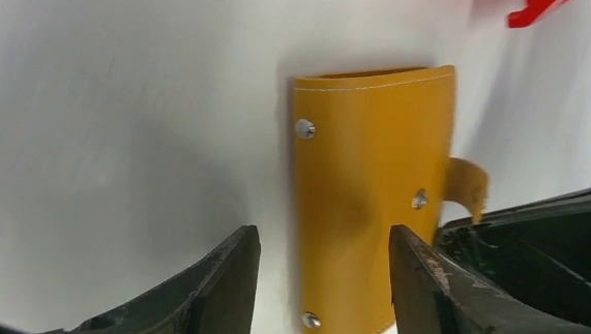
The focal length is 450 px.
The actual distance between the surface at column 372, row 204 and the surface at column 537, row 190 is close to 172 mm.
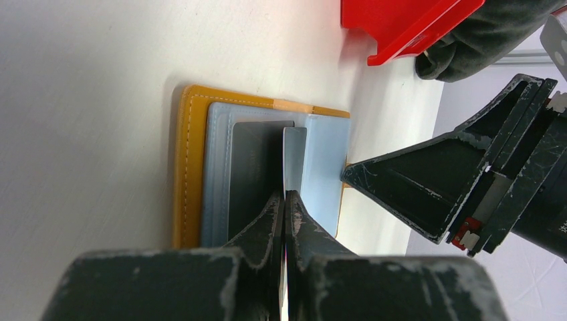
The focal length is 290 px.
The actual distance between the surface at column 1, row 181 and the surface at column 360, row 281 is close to 83 mm.
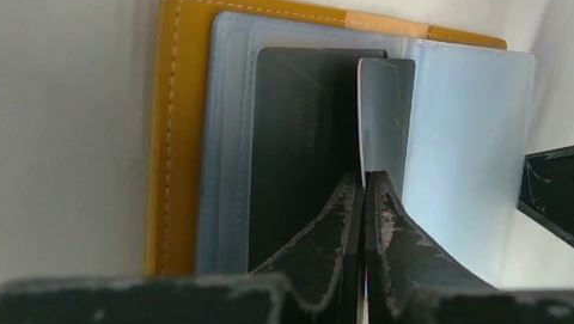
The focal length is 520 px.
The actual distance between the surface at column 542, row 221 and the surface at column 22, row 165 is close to 180 mm.
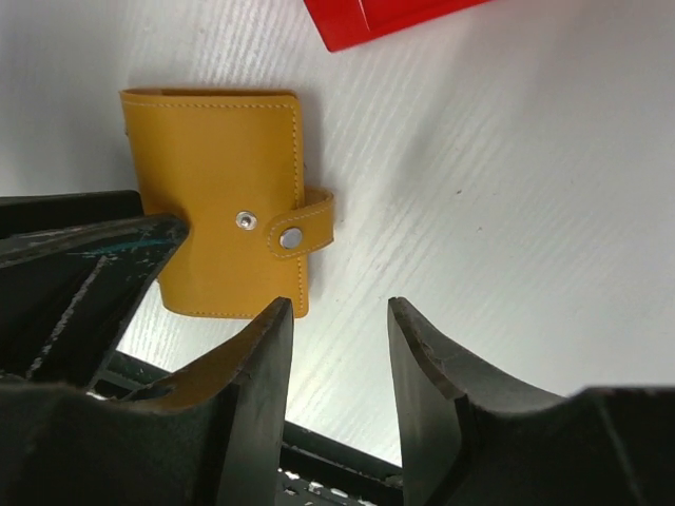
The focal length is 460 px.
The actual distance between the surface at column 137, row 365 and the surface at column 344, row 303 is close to 134 mm.
